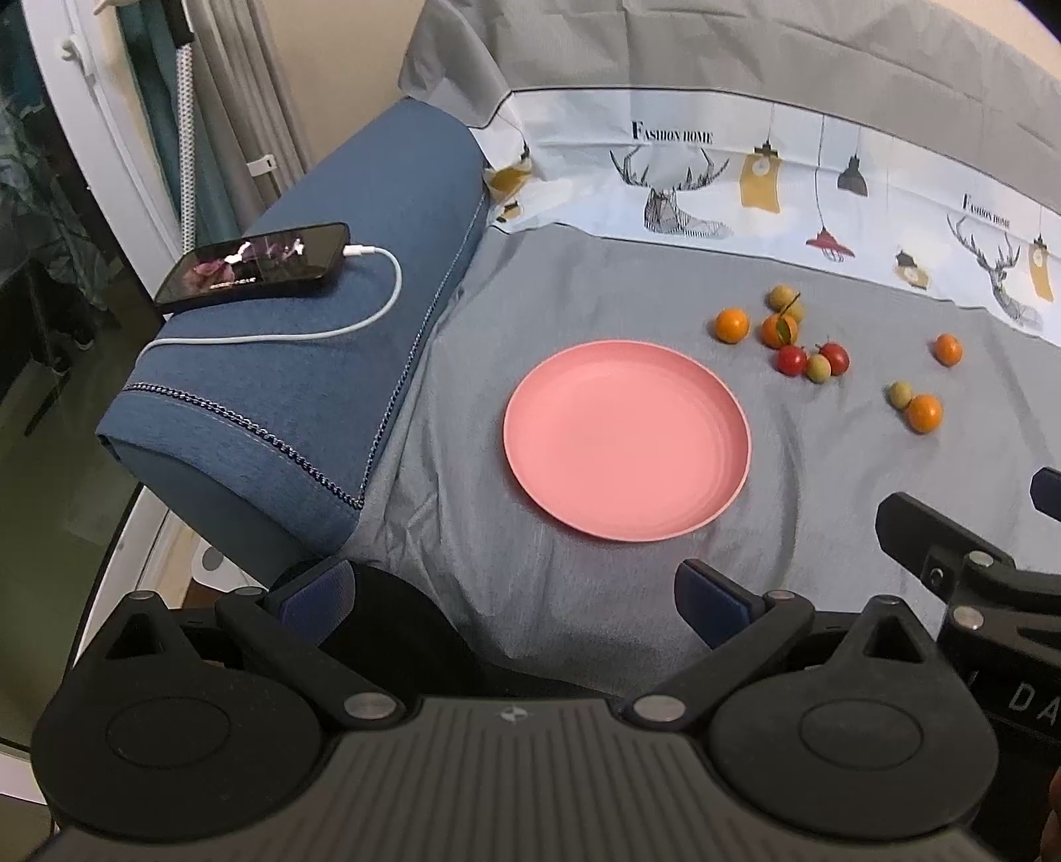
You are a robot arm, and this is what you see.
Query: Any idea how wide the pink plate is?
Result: 19.9 centimeters
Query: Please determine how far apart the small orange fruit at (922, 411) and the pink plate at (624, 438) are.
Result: 31.2 centimeters
